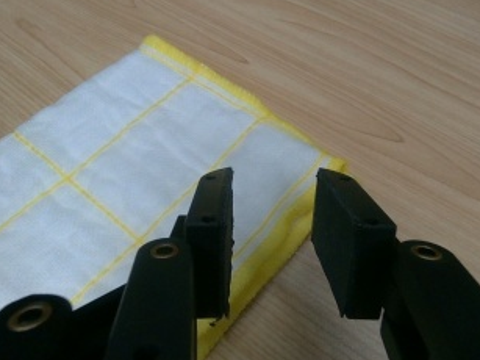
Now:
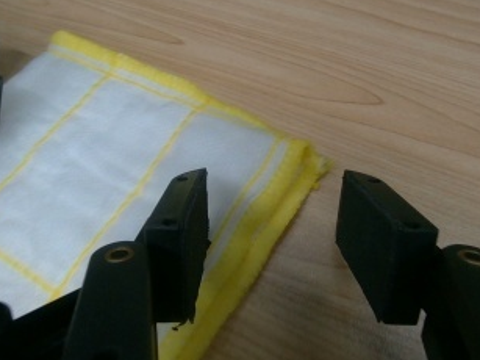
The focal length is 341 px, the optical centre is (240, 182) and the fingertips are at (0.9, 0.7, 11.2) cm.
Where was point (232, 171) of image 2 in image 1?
[286, 171]
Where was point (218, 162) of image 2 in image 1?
[276, 162]
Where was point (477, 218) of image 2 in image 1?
[462, 240]
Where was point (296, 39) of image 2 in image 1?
[340, 78]
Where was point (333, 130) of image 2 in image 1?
[362, 156]
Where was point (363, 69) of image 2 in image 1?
[391, 112]
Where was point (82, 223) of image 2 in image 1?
[164, 190]
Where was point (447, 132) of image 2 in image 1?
[449, 173]
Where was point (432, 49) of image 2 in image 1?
[446, 106]
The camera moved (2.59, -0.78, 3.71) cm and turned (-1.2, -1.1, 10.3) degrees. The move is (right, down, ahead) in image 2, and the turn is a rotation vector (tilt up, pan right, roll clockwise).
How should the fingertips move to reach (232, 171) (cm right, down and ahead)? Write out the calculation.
Match in image 1: (286, 171)
Lens distortion: small
Corrected for the turn = (286, 171) rotated by (1.2, 1.1, -10.3) degrees = (289, 155)
Parallax in x = 289 − 232 = 57 px
Pixels from centre = 289 − 240 = 49 px
Depth = (focal length × move right − pixels from centre × move ahead) / parallax = (341 × 2.59 − 49 × 3.71) / 57 = (883.19 − 181.79) / 57 = 701.4 / 57 = 12.3 cm
Right of the camera = (x − centre x) × depth / focal length = (232 − 240) × 12.3 / 341 = -0.3 cm
Down from the camera = (y − centre y) × depth / focal length = (171 − 182) × 12.3 / 341 = -0.4 cm
Offset = (right, down, depth) − fingertips = (-0.3, -0.4, 12.3) − (0.9, 0.7, 11.2) = (-1.2, -1.1, 1.1) cm
Would the fingertips close on that exact spot? maybe
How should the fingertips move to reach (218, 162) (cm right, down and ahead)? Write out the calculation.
Match in image 1: (276, 162)
Lens distortion: small
Corrected for the turn = (276, 162) rotated by (1.2, 1.1, -10.3) degrees = (278, 148)
Parallax in x = 278 − 218 = 60 px
Pixels from centre = 278 − 240 = 38 px
Depth = (focal length × move right − pixels from centre × move ahead) / parallax = (341 × 2.59 − 38 × 3.71) / 60 = (883.19 − 140.98) / 60 = 742.21 / 60 = 12.4 cm
Right of the camera = (x − centre x) × depth / focal length = (218 − 240) × 12.4 / 341 = -0.8 cm
Down from the camera = (y − centre y) × depth / focal length = (162 − 182) × 12.4 / 341 = -0.7 cm
Offset = (right, down, depth) − fingertips = (-0.8, -0.7, 12.4) − (0.9, 0.7, 11.2) = (-1.7, -1.4, 1.2) cm
Would the fingertips close on that exact spot? no
